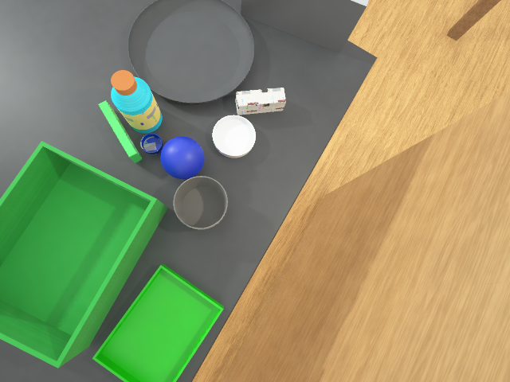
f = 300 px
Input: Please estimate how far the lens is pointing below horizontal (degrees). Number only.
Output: 77
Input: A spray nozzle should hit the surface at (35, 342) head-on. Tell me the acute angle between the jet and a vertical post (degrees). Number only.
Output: 90
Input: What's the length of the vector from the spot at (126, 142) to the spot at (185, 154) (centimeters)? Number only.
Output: 11
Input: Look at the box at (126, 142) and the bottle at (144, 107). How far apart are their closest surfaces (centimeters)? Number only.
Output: 1
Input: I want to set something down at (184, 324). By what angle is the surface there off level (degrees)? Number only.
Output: 0
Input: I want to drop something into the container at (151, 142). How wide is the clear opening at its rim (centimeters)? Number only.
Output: 3
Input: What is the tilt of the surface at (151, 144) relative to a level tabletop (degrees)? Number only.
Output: 1
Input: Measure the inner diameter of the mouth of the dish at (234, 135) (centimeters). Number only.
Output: 7
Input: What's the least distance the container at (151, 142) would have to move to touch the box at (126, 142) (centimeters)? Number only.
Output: 1
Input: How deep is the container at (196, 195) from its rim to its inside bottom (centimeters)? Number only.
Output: 5
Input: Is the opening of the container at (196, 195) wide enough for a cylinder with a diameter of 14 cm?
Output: No
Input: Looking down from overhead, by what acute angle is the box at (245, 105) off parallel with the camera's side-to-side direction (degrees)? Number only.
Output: 9
